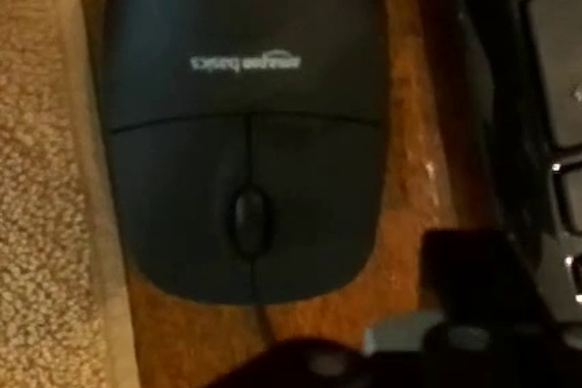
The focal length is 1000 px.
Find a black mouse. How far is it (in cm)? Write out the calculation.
Location: (246, 25)
Endpoints: (103, 59), (387, 59)
Size in pixels = 387 − 103 = 284 px
True size ≈ 5.9 cm
Depth = focal length × true size / size in pixels = 1000 × 5.9 / 284 = 20.8 cm
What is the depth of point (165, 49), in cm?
20.2
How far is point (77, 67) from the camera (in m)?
0.226
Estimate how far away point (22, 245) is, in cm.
23.3
